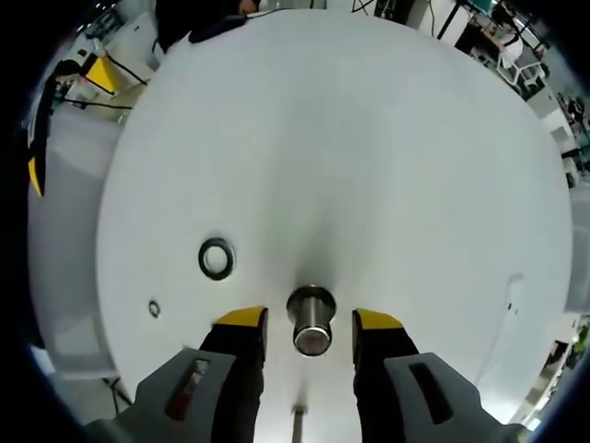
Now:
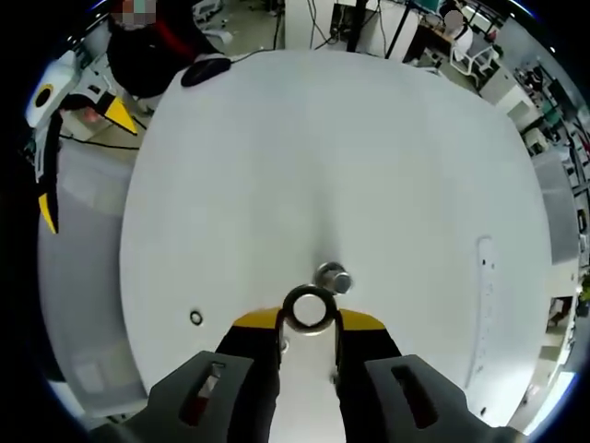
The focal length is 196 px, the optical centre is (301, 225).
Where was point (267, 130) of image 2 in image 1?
[274, 89]
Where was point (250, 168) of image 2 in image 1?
[241, 135]
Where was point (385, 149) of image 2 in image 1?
[430, 136]
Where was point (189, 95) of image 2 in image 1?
[197, 51]
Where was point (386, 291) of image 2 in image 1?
hidden
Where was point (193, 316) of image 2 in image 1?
[151, 306]
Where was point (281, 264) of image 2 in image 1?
[257, 272]
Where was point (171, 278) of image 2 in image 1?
[138, 259]
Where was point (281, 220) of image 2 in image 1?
[267, 211]
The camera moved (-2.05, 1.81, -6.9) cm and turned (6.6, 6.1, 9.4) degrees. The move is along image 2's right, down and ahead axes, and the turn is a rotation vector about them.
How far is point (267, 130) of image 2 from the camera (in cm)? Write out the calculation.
Match in image 1: (274, 89)
Lens distortion: too large to triangulate
Estimated depth ≈ 24.4 cm
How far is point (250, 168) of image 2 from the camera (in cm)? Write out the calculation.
Match in image 1: (241, 135)
Lens distortion: too large to triangulate
Estimated depth ≈ 23.1 cm
